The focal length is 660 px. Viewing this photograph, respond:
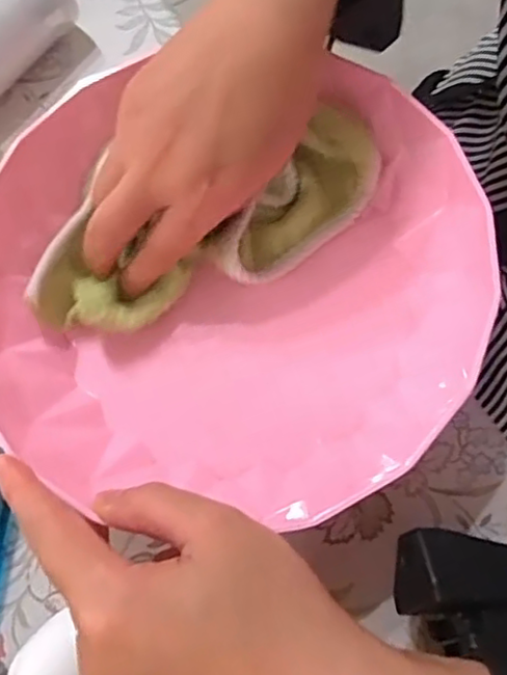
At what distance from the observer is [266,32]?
26.9cm

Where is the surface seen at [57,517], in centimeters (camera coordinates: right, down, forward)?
(-7.0, 6.4, 24.9)

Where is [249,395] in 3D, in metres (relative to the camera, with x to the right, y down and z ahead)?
(-0.002, 0.028, 0.333)

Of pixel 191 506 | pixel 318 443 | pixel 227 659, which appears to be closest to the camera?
pixel 227 659

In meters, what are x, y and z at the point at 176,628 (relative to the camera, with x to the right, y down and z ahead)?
(-0.024, 0.090, 0.215)

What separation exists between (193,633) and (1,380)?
151 mm

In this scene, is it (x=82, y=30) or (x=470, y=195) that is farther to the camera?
(x=82, y=30)

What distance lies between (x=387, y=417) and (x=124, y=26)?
29.9cm

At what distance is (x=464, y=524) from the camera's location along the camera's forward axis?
30.6 cm

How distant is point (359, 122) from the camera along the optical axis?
33.3 cm

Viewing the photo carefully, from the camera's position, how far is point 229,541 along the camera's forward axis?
23.2 centimetres

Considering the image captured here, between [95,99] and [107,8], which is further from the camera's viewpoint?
[107,8]

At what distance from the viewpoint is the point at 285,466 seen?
315mm

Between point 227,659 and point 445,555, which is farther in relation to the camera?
point 445,555

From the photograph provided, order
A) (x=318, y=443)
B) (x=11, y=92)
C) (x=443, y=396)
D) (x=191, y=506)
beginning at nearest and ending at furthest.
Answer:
(x=191, y=506) → (x=443, y=396) → (x=318, y=443) → (x=11, y=92)

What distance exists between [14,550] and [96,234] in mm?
152

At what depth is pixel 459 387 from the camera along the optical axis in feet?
0.90

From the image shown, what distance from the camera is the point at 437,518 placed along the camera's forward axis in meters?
0.31

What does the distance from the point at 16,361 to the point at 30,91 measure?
18.7cm

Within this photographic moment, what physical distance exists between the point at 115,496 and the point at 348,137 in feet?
0.68

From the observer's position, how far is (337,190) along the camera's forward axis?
347mm

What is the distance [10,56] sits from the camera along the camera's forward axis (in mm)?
388

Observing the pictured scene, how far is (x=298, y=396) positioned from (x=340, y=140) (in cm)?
13.4
